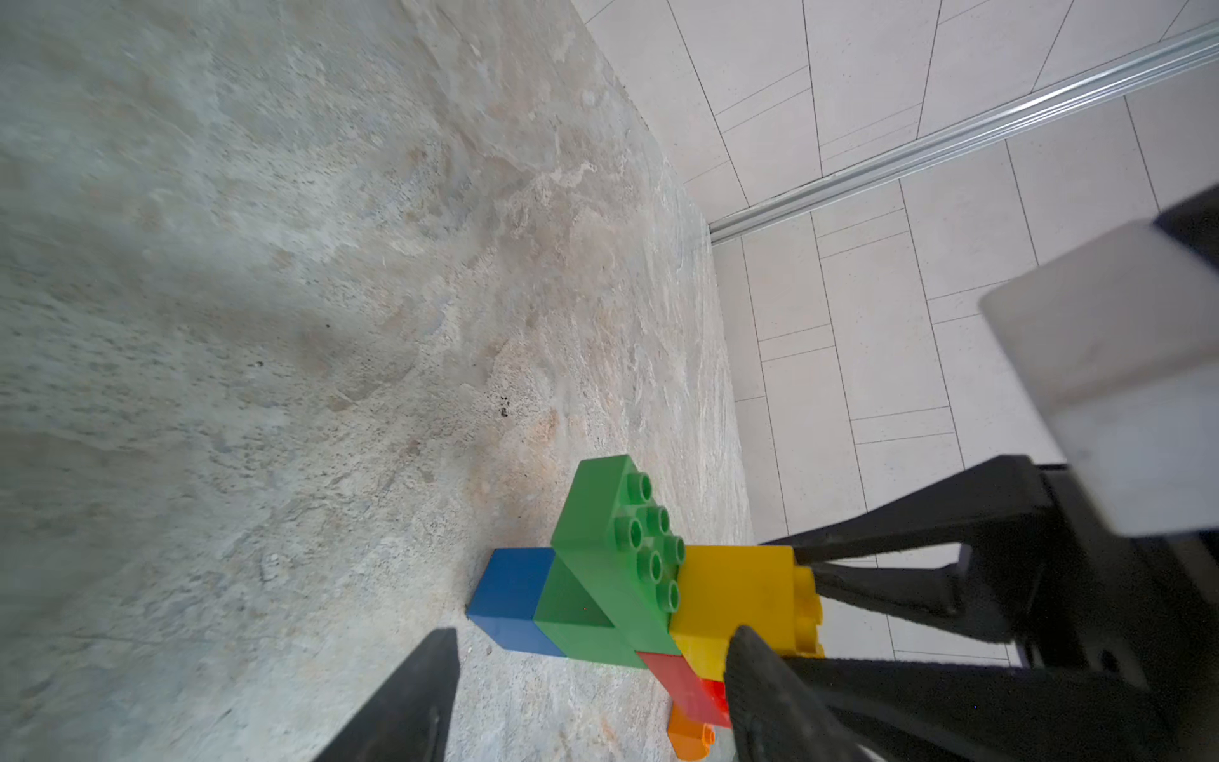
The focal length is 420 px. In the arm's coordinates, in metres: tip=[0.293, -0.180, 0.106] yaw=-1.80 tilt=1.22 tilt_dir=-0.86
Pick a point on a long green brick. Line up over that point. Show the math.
Long green brick: at (616, 528)
Spot straight below the gripper: (350, 626)
Error right in the picture ≈ 0.014 m
Error up in the picture ≈ 0.024 m
Picture right, in the arm's axes = (cos(yaw), sin(yaw)) = (cos(-1.80), sin(-1.80)) = (-0.227, -0.974)
Picture up, in the arm's axes = (-sin(yaw), cos(yaw)) = (0.974, -0.227)
Move = error right × picture right + error up × picture up = 0.014 × (-0.227, -0.974) + 0.024 × (0.974, -0.227) = (0.020, -0.019) m
Target = tip + move = (0.293, -0.180) + (0.020, -0.019) = (0.313, -0.199) m
Distance to move = √(0.020² + (-0.019)²) = 0.028 m
Already lined up (within 0.02 m)? 0.028 ≥ 0.02, so no
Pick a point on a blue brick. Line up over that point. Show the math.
Blue brick: at (515, 594)
Spot straight below the gripper: (350, 626)
Error right in the picture ≈ 0.053 m
Error up in the picture ≈ 0.008 m
Picture right, in the arm's axes = (cos(yaw), sin(yaw)) = (cos(-1.80), sin(-1.80)) = (-0.227, -0.974)
Picture up, in the arm's axes = (-sin(yaw), cos(yaw)) = (0.974, -0.227)
Move = error right × picture right + error up × picture up = 0.053 × (-0.227, -0.974) + 0.008 × (0.974, -0.227) = (-0.004, -0.053) m
Target = tip + move = (0.293, -0.180) + (-0.004, -0.053) = (0.289, -0.233) m
Distance to move = √((-0.004)² + (-0.053)²) = 0.053 m
Already lined up (within 0.02 m)? 0.053 ≥ 0.02, so no
